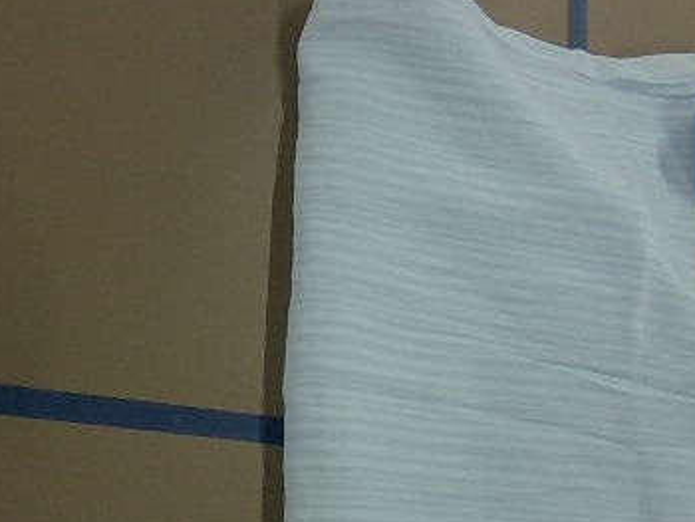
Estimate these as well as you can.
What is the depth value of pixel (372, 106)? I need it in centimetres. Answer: I'd estimate 37.9 centimetres.
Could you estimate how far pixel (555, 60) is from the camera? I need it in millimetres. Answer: Roughly 420 millimetres from the viewpoint.
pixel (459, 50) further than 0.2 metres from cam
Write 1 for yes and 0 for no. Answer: 1
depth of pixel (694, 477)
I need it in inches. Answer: 15.0 inches or so.
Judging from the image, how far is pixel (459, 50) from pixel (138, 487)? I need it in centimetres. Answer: That's roughly 22.2 centimetres.
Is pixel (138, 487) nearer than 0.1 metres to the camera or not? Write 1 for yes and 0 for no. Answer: 0
